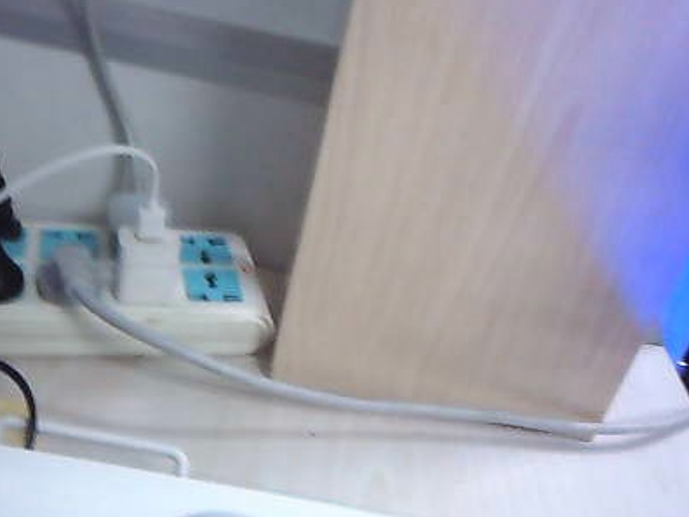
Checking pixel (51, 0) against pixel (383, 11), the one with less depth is pixel (383, 11).
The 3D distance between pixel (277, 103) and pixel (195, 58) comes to 59 millimeters.
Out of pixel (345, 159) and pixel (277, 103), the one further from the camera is pixel (277, 103).
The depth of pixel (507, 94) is 383 millimeters.
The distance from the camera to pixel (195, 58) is 500 millimeters.
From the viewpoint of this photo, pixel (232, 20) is 500 millimeters away.
